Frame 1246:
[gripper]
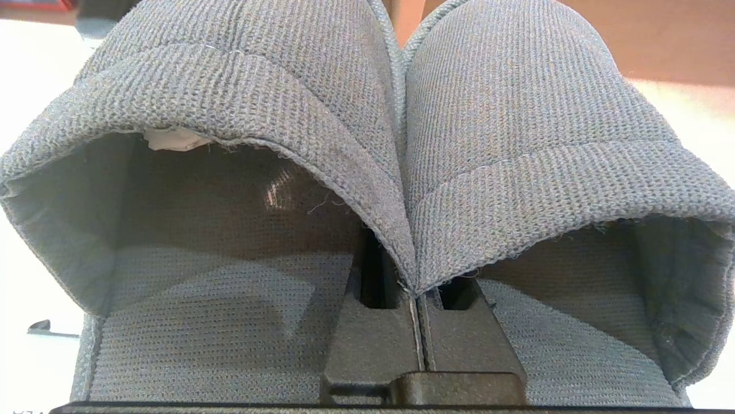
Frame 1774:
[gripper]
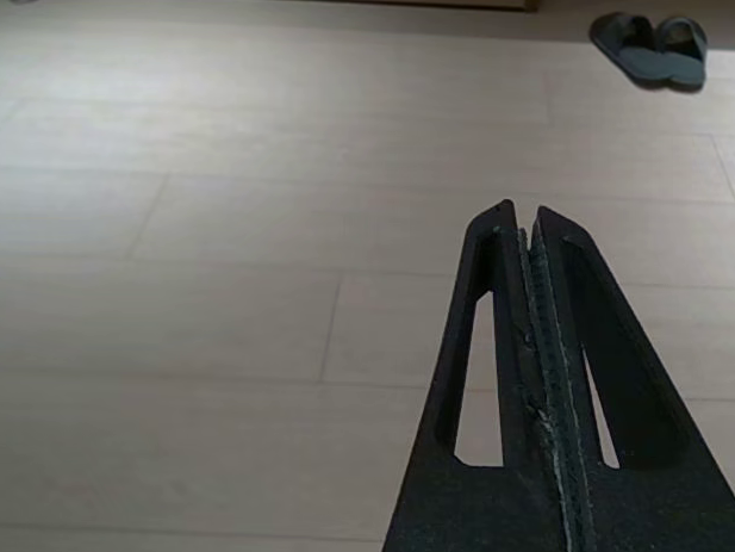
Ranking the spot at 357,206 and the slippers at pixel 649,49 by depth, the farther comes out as the slippers at pixel 649,49.
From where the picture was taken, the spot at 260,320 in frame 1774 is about one thousand twenty millimetres away.
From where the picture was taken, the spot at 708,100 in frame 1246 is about eight hundred thirty-seven millimetres away.
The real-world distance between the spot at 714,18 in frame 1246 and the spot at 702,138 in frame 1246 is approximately three hundred fifty-eight millimetres.
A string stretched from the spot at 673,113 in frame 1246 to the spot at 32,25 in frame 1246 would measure one thousand three hundred fifty-six millimetres.
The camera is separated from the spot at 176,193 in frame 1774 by one thousand two hundred fourteen millimetres.
